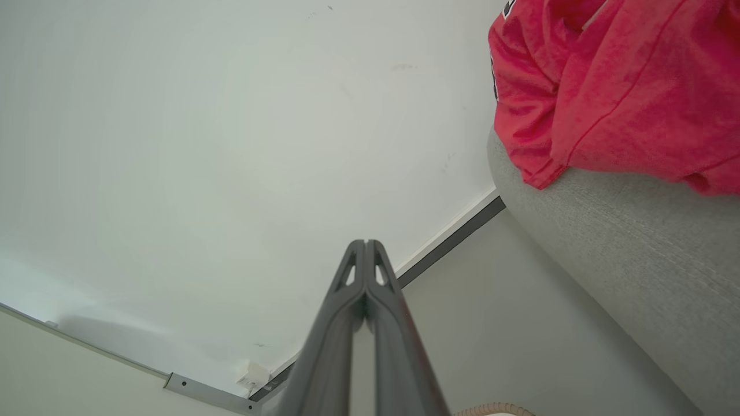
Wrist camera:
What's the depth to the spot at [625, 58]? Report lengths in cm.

Somewhere near 15.4 cm.

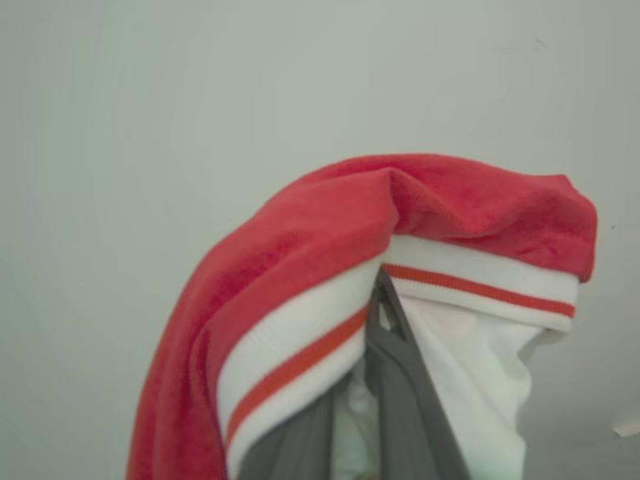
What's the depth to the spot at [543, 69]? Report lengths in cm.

Somewhere near 51.7 cm.

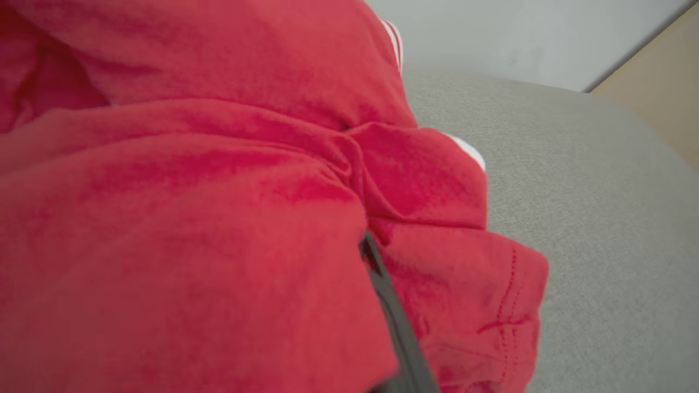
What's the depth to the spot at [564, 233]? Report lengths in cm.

Somewhere near 17.6 cm.

